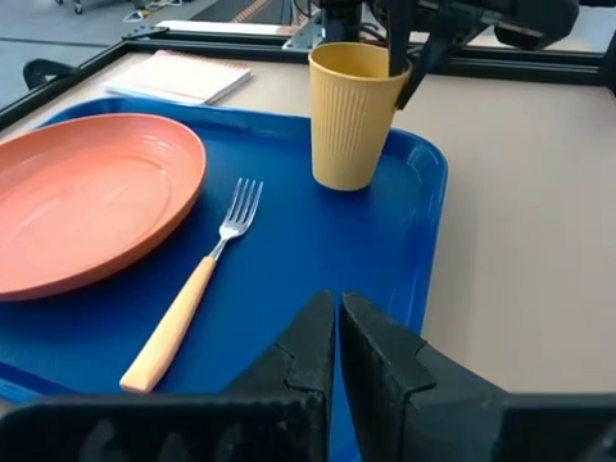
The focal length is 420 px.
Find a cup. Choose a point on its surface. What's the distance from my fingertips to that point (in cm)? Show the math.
Where the fingertips would meet: pixel (335, 308), depth ≈ 11.0 cm
Cup: pixel (354, 91), depth ≈ 31.1 cm
Ahead = object depth − fingertip depth = 31.1 − 11.0 = 20.1 cm
Right of the fingertips ≈ 3.3 cm
Down from the fingertips ≈ -12.7 cm
Straight-line distance = √(ahead² + right² + down²) = √(20.1² + 3.3² + (-12.7)²) = 24.0 cm
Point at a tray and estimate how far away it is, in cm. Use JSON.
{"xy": [338, 241], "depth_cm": 34.7}
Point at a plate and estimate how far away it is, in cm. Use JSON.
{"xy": [46, 213], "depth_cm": 39.2}
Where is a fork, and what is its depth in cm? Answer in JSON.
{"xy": [144, 374], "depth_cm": 25.6}
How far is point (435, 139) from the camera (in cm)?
46.1
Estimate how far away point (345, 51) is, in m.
0.342
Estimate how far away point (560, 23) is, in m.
0.272
